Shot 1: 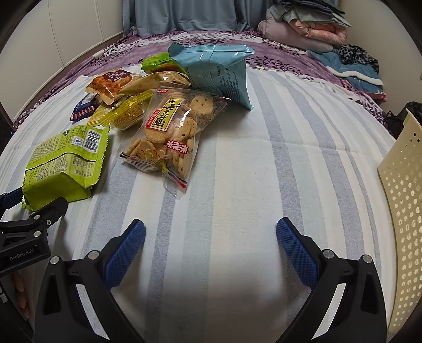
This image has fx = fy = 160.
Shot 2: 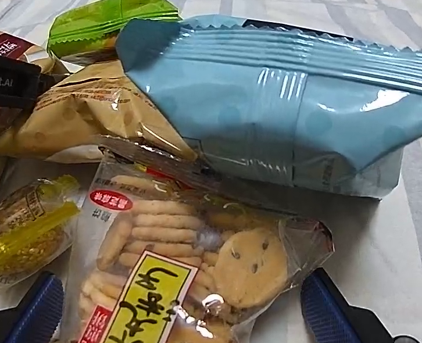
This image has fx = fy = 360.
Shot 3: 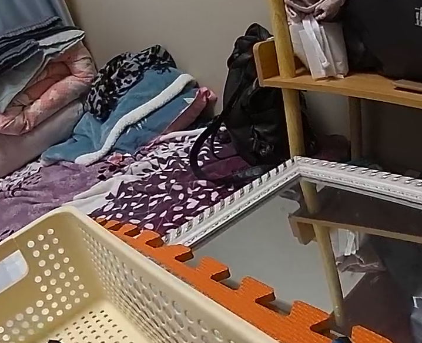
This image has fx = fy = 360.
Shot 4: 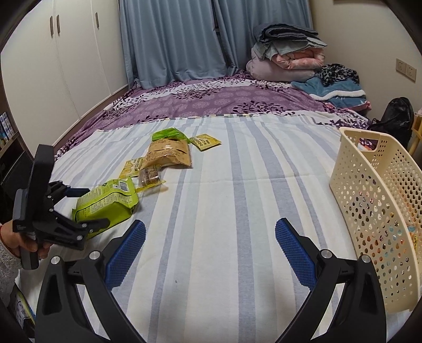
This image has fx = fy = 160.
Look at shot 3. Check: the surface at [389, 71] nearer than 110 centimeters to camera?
Yep
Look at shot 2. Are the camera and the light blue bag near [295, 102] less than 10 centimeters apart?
Yep
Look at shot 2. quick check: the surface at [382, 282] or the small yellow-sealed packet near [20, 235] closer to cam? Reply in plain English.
Comparing the surface at [382, 282] with the small yellow-sealed packet near [20, 235], the nearer to the camera is the small yellow-sealed packet near [20, 235].
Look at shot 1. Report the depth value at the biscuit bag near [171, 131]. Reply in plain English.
The camera is separated from the biscuit bag near [171, 131] by 11.7 centimeters.
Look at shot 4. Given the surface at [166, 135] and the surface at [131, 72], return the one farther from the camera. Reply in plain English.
From the camera's viewpoint, the farther of the surface at [166, 135] and the surface at [131, 72] is the surface at [131, 72].
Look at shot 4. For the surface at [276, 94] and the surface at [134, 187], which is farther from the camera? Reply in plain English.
As for the surface at [276, 94] and the surface at [134, 187], the farther away is the surface at [276, 94].
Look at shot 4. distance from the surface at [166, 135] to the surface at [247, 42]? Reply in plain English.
Between the surface at [166, 135] and the surface at [247, 42], the distance is 146.2 centimeters.
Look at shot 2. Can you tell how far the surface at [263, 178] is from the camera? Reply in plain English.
The camera's distance to the surface at [263, 178] comes out to 9.1 centimeters.
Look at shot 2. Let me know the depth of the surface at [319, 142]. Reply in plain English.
Looking through the camera, the surface at [319, 142] is about 6.9 centimeters away.
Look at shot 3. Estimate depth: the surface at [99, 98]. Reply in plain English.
The depth of the surface at [99, 98] is 118.6 centimeters.
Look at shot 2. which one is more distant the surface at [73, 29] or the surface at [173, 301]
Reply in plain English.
Comparing how far the surface at [73, 29] and the surface at [173, 301] are from the camera, the farther is the surface at [73, 29].
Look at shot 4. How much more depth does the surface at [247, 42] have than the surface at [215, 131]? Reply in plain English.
Compared with the surface at [215, 131], the surface at [247, 42] is farther from the lens by 67.7 centimeters.
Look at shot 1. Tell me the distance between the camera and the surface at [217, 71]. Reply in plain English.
The depth at the surface at [217, 71] is 12.0 centimeters.
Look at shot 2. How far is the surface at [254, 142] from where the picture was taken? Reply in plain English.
The z-distance from the camera to the surface at [254, 142] is 7.5 centimeters.
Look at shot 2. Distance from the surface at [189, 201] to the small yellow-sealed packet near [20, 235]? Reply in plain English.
distance from the small yellow-sealed packet near [20, 235] to the surface at [189, 201] is roughly 5.1 centimeters
